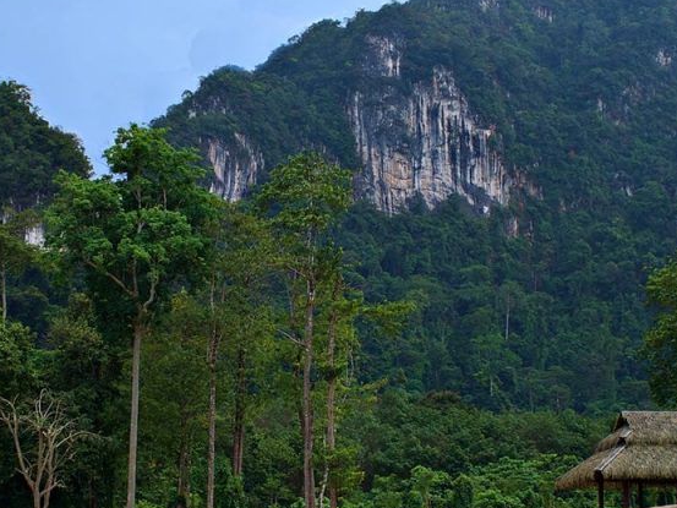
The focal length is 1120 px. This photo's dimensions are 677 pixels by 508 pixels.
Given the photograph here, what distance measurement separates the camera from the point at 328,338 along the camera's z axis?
28.9 m

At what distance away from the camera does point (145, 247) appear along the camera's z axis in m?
28.1

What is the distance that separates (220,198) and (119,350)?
5200mm

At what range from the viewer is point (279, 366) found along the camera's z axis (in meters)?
32.0

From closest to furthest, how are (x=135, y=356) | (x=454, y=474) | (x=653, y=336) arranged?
(x=135, y=356), (x=653, y=336), (x=454, y=474)

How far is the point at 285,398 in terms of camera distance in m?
30.5

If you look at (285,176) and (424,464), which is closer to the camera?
(285,176)

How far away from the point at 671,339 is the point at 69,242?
22948 mm

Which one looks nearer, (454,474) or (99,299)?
(99,299)

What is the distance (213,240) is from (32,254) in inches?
1132

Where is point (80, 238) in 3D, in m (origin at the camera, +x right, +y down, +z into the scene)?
(-6.59, -0.40, 28.46)

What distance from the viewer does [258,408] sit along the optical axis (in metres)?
32.8

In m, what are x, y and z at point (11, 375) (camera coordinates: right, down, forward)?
(-8.54, 3.17, 29.17)

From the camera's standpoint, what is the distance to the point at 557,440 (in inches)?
2414

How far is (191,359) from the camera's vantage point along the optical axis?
30389 mm

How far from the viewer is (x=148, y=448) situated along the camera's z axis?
3274 cm

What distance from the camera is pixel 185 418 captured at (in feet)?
103

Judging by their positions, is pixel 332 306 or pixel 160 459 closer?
pixel 332 306

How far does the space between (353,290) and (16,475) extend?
11.2 metres

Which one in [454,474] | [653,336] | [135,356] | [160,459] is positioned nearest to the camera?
[135,356]

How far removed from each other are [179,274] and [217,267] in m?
1.53

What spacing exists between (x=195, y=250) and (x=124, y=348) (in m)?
4.38

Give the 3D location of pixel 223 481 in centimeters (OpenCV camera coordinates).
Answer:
(-339, 671, 3285)
